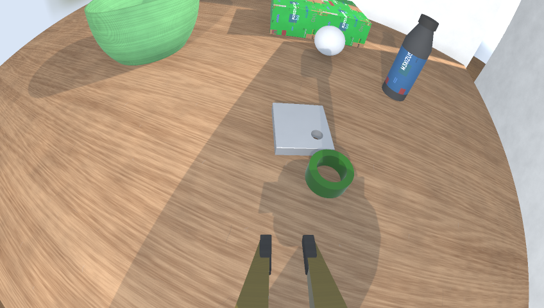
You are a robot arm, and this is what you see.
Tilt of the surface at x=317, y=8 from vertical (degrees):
89 degrees
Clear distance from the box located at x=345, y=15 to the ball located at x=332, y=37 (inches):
1.0 in
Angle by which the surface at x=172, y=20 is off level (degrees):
84 degrees
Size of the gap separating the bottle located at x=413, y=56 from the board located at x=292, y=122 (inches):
5.6 in
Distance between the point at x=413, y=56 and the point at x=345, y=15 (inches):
7.4 in
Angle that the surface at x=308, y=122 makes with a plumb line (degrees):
90 degrees
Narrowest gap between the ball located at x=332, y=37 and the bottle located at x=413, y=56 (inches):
3.6 in
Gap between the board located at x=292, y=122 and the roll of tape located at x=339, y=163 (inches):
0.2 in
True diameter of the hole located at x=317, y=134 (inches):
0.6 in
